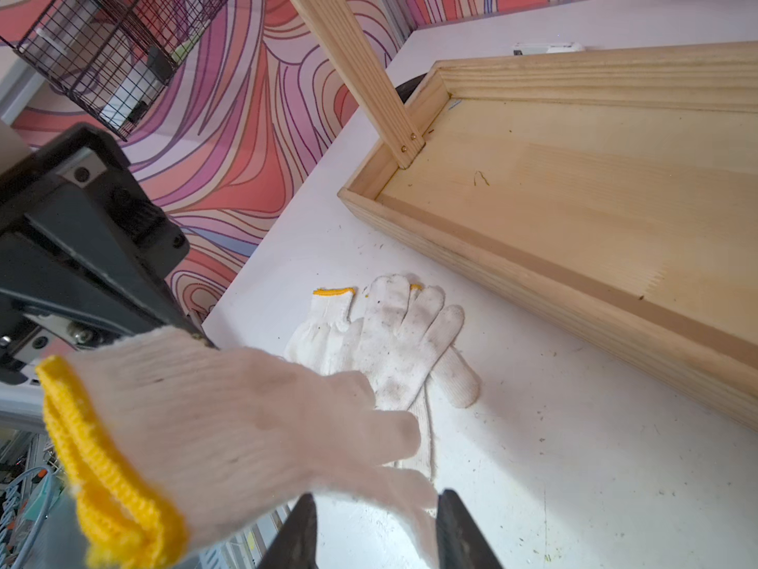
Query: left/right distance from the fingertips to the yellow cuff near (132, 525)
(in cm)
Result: left 6
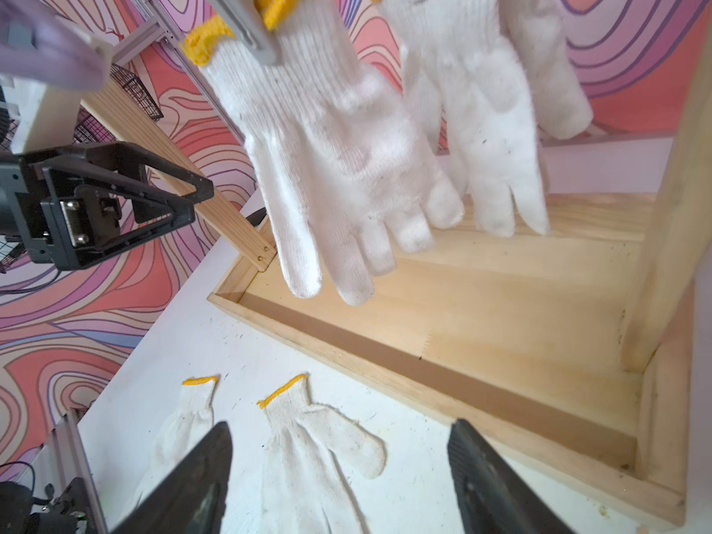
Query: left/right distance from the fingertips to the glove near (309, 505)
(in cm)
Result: left 4
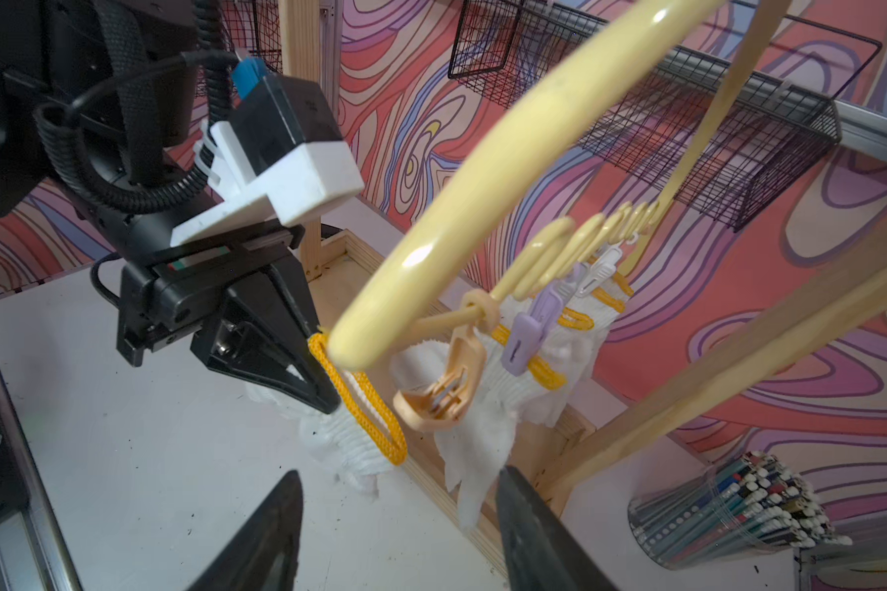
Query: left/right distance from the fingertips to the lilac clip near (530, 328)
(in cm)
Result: right 7
